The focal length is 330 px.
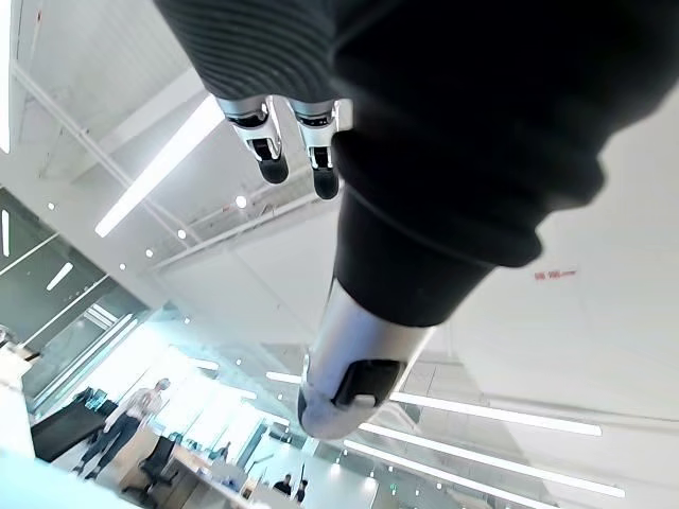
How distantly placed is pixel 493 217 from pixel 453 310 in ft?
0.10

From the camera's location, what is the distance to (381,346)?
3.61 inches

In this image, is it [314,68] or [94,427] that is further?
[94,427]

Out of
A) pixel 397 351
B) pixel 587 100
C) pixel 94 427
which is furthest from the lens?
pixel 94 427

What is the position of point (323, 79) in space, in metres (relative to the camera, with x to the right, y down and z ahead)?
(-0.006, -0.053, 0.090)

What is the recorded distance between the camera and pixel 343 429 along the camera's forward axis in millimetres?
135

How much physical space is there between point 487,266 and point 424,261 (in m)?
0.01

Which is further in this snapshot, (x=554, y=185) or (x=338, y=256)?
(x=338, y=256)

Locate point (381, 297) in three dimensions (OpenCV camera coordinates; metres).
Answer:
(0.008, 0.006, 0.080)

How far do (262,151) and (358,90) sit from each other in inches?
4.55

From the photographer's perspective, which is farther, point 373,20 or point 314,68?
point 314,68

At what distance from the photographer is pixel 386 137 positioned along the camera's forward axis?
62 millimetres

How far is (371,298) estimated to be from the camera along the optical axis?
81 mm

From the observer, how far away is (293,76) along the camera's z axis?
0.290 feet

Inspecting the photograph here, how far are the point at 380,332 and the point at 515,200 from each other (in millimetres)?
44

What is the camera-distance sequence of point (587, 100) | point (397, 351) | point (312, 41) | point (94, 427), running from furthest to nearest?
point (94, 427), point (397, 351), point (312, 41), point (587, 100)

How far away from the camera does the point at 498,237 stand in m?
0.07

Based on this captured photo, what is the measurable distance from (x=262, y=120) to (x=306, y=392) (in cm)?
10.9

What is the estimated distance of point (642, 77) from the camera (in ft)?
0.16

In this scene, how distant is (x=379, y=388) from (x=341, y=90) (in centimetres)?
8.7

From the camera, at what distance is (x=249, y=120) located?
128mm

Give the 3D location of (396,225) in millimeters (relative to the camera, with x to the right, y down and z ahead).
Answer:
(10, -10, 67)

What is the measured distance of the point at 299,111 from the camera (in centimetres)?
11.6
